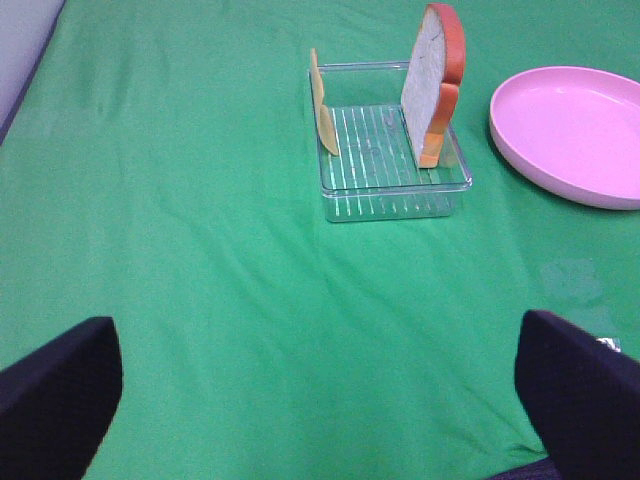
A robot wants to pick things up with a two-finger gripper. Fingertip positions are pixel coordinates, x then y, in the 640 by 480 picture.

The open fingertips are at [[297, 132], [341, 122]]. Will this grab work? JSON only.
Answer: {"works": true}

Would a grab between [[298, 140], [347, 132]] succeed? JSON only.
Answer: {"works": true}

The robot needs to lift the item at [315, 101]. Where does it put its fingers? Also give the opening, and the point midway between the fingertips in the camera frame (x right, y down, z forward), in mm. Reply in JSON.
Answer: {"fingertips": [[304, 143], [340, 142]], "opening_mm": 38, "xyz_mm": [5, -79, 517]}

